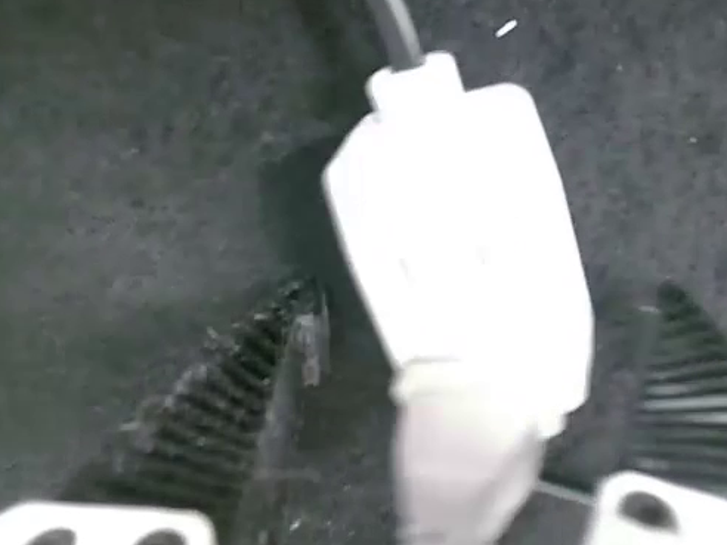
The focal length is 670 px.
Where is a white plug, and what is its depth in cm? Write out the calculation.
Position in the image: (444, 188)
Endpoints: (405, 72), (511, 399)
Size in the image = √((511 − 405)² + (399 − 72)²) = 344 px
Physical size ≈ 5.2 cm
Distance from the camera = focal length × physical size ÷ size in the image = 670 × 5.2 ÷ 344 = 10.1 cm
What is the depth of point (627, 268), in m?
0.127
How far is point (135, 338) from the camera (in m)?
0.123
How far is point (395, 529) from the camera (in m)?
0.151
